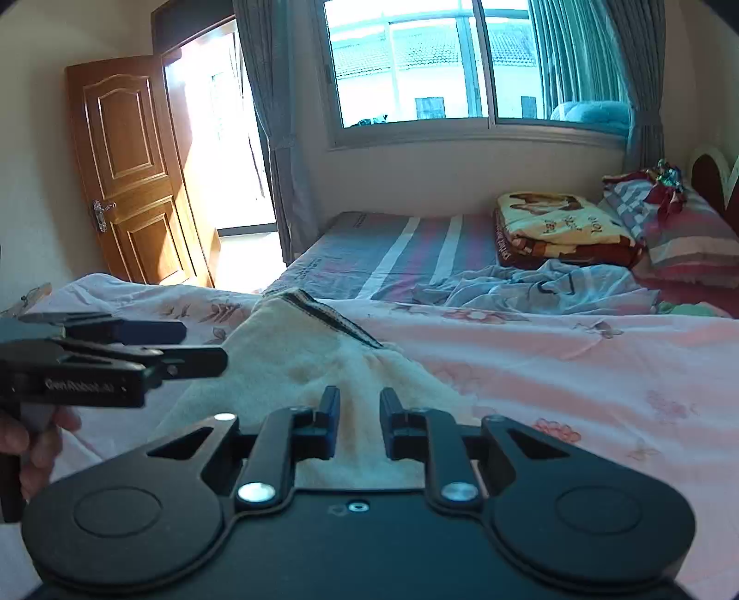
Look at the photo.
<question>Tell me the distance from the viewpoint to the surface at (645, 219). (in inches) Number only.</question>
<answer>33.7</answer>
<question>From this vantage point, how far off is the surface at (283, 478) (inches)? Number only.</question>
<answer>2.4</answer>
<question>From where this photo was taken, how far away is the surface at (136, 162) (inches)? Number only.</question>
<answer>67.1</answer>
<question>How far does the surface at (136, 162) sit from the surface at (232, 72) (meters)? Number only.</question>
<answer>2.056</answer>
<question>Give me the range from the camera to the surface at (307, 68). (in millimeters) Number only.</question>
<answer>1489</answer>
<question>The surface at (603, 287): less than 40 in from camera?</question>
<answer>yes</answer>
